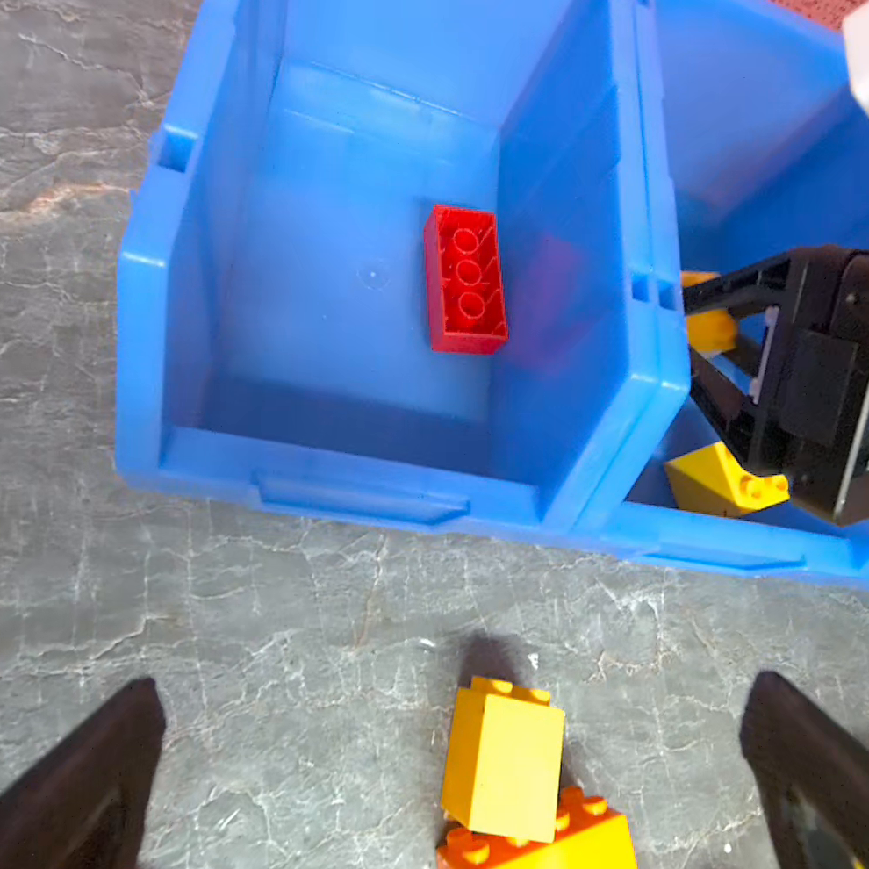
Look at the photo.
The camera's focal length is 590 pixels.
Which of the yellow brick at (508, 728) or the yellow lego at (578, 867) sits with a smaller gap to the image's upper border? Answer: the yellow brick
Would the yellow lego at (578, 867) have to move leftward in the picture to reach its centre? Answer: yes
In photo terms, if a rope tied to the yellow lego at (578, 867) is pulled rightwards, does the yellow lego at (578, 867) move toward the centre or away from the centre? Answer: away from the centre
